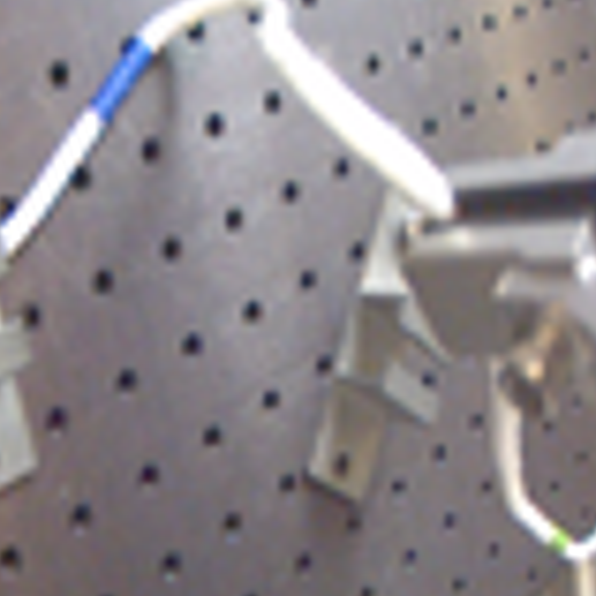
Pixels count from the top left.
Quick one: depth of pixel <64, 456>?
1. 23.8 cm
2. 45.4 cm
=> 1. 23.8 cm
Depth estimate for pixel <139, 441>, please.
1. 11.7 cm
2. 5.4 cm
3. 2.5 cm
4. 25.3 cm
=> 4. 25.3 cm
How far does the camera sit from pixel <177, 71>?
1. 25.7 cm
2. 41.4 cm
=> 1. 25.7 cm
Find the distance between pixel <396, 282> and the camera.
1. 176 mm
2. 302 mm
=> 2. 302 mm
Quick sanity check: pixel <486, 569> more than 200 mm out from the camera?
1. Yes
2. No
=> 1. Yes
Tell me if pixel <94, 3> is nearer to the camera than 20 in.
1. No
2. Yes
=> 2. Yes
